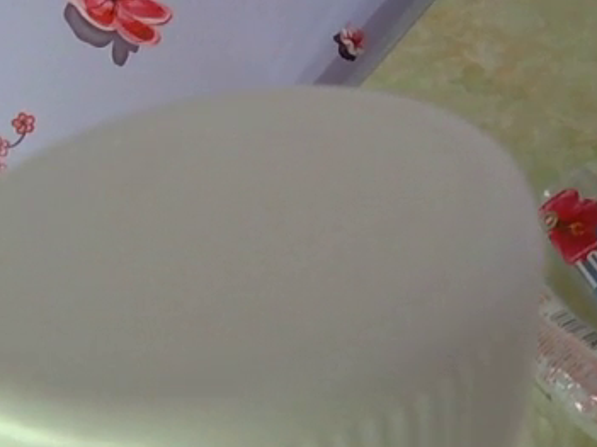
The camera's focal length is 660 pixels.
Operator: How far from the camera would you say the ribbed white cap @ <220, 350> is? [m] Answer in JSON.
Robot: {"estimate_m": 0.055}
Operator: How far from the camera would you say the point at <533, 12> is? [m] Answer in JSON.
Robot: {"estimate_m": 0.617}
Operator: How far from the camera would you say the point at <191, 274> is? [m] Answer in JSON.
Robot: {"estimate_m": 0.062}
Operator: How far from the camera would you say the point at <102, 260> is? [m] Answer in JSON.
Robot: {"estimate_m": 0.064}
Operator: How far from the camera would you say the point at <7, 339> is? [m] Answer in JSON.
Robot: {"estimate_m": 0.057}
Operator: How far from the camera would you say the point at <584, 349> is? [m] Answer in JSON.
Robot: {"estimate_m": 0.391}
